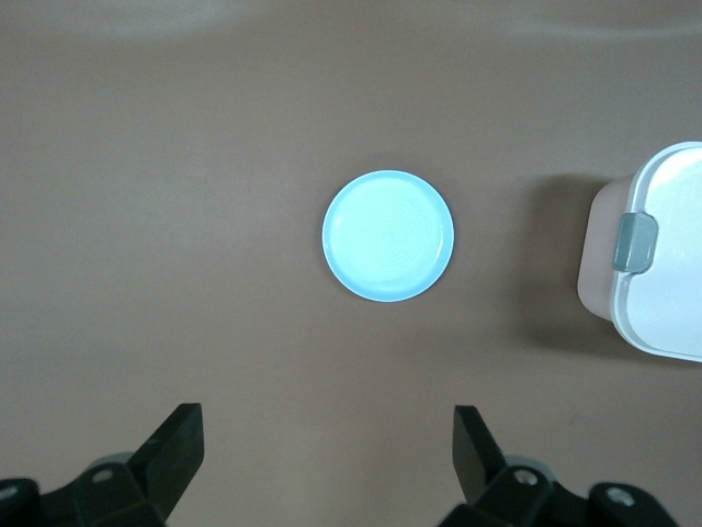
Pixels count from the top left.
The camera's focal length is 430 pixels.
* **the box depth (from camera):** 46.4cm
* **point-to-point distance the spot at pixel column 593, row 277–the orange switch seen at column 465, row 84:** no orange switch visible
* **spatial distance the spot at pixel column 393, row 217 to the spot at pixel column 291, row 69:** 25.8cm
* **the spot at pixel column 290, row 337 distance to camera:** 63.5cm
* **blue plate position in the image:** column 388, row 235
